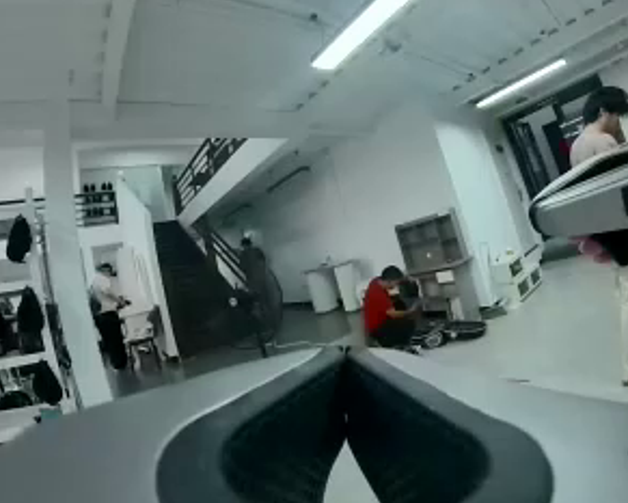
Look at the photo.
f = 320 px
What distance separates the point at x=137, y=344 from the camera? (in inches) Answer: Close to 162.7 in.
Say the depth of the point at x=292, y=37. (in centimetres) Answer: 218.5 cm from the camera.
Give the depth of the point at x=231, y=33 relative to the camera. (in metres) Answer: 1.984 m, roughly.
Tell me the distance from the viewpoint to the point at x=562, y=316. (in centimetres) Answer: Looks like 265.8 cm.
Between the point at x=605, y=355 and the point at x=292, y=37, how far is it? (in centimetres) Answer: Roughly 327.0 cm.
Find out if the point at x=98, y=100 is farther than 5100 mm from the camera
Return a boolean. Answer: False
